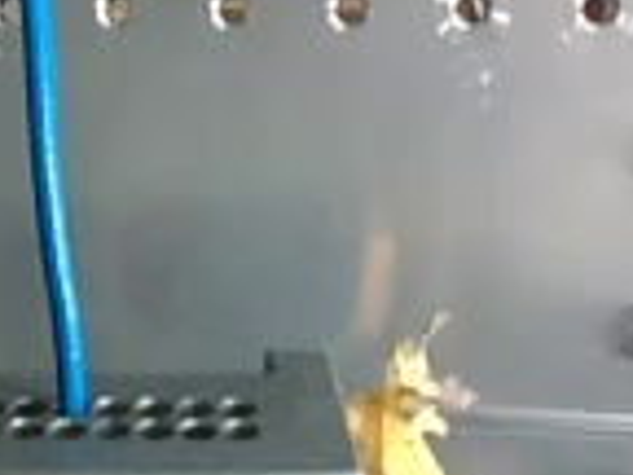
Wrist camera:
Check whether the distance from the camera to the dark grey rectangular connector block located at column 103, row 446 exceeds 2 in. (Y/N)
Y

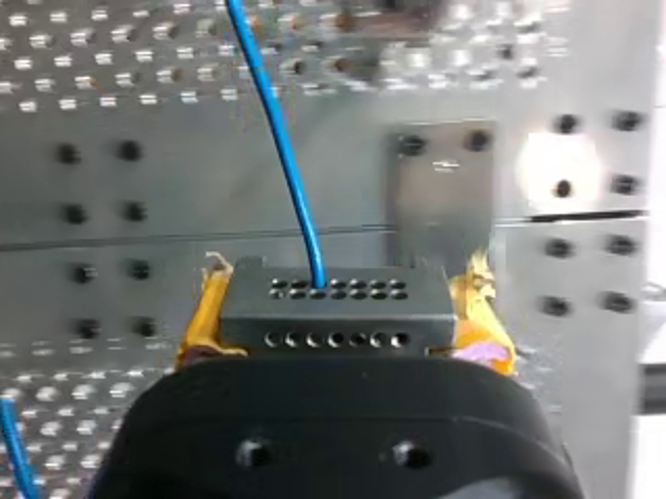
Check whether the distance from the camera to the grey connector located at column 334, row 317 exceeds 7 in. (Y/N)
N

